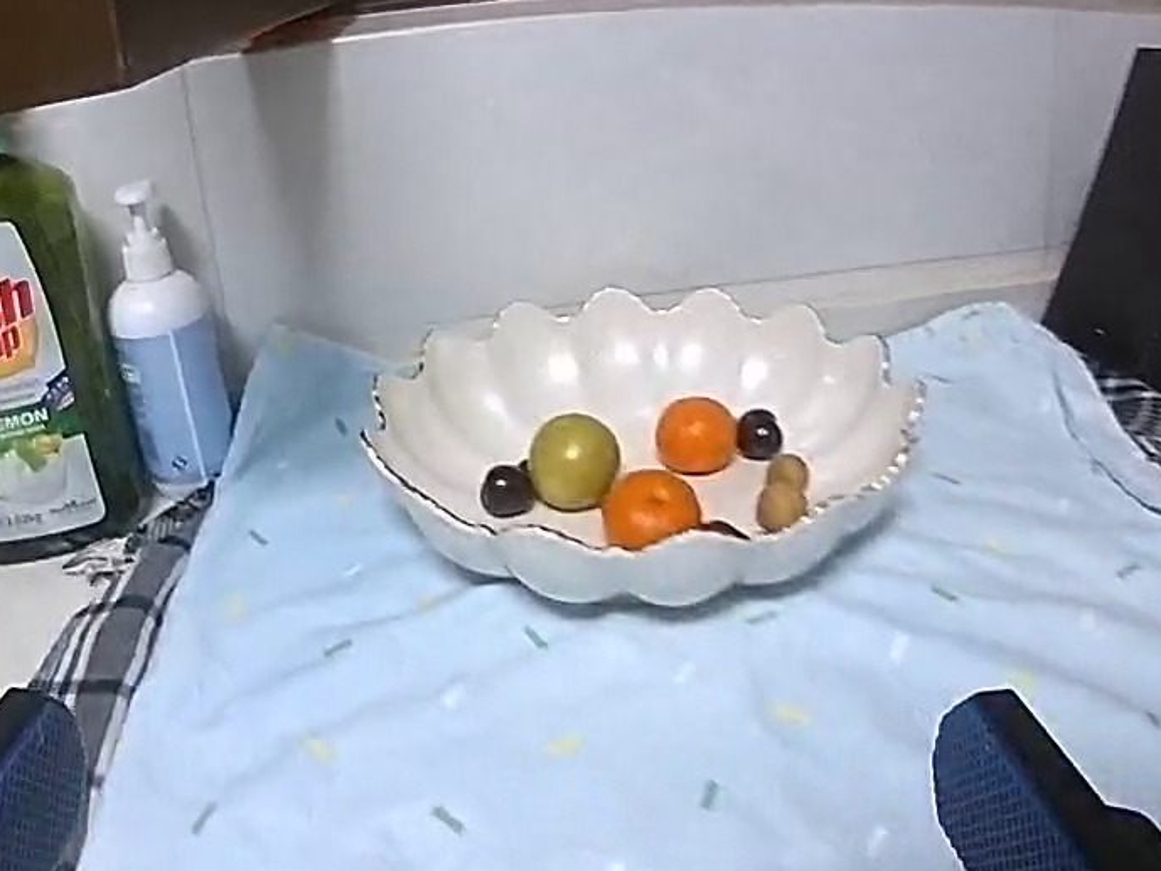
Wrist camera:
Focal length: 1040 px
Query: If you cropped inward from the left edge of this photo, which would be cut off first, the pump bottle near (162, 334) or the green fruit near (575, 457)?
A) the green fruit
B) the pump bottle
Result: B) the pump bottle
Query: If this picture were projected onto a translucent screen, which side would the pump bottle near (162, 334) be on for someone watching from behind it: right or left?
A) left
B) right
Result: B) right
